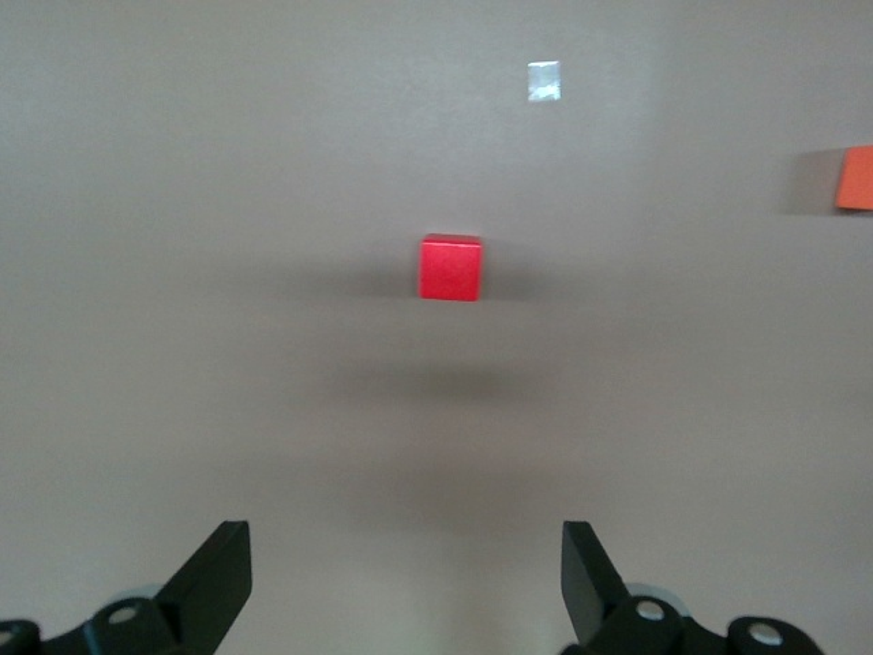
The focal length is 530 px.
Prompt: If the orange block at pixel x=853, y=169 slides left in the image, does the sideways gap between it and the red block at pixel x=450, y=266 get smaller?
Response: yes

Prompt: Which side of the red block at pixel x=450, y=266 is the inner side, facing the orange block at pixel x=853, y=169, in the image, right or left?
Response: right

